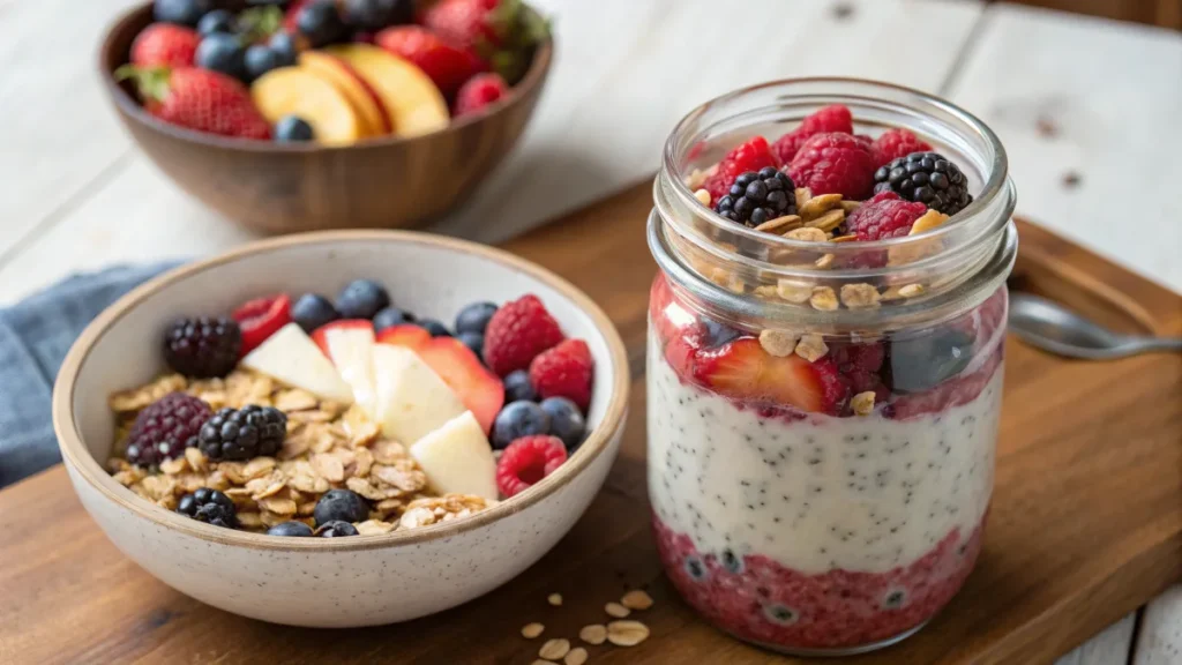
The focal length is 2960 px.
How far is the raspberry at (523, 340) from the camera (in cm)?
80.8
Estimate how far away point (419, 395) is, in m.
0.790
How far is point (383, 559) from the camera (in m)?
0.751
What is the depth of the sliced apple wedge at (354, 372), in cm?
81.3
